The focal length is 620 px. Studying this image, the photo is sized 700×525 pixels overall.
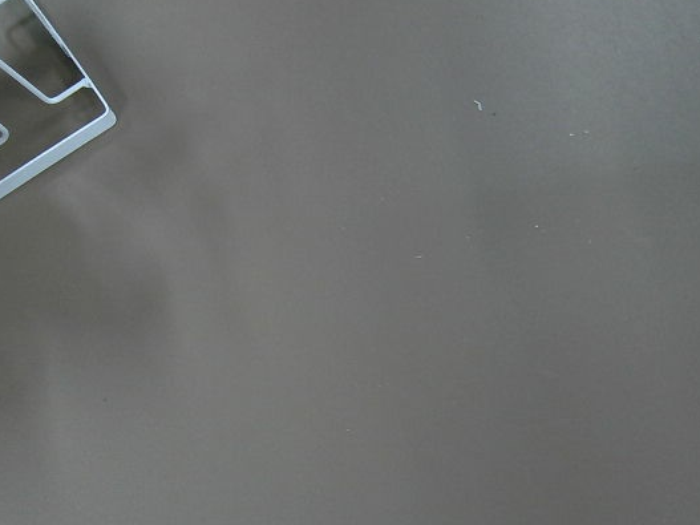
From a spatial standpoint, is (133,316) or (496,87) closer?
(133,316)

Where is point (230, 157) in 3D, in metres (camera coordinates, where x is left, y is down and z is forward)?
(0.074, -0.065, 0.386)

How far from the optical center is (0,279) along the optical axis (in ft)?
1.20

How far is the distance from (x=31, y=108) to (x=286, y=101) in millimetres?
159

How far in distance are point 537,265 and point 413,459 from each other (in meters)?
0.14

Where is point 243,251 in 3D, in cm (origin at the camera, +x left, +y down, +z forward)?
(6.4, -0.6, 37.4)

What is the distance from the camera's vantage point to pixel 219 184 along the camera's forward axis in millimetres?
382

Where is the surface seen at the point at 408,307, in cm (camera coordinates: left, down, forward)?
(-3.5, 2.7, 37.0)

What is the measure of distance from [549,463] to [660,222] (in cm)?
16.3

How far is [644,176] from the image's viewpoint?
0.39m

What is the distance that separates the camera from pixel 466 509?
347mm

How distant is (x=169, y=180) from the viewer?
1.251 ft

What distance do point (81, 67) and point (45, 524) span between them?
0.892 feet

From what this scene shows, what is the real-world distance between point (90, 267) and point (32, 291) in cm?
3.7

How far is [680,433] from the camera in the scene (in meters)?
0.36

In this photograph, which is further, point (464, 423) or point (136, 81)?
point (136, 81)

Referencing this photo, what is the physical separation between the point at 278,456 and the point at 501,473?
0.420 feet

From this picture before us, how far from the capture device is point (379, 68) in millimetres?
401

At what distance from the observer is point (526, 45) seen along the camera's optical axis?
408 mm

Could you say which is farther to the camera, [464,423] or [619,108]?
[619,108]

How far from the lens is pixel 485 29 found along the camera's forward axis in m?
0.41
